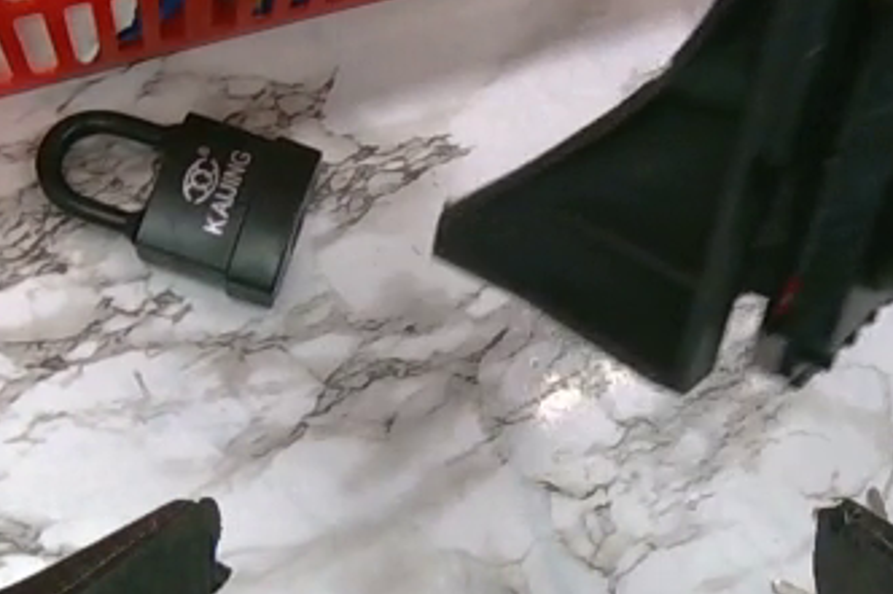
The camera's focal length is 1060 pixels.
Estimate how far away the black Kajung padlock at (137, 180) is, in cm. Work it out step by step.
Physical size: about 9.0 cm
Edge pixels: (38, 150), (298, 229)
Size in the image = sqrt((298 - 38)^2 + (229 - 150)^2) = 272 px
Distance from the camera = focal length * physical size / size in the image = 1060 * 9.0 / 272 = 35.1 cm
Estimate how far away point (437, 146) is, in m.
0.407
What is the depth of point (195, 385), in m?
0.357
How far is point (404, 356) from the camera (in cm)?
38.4
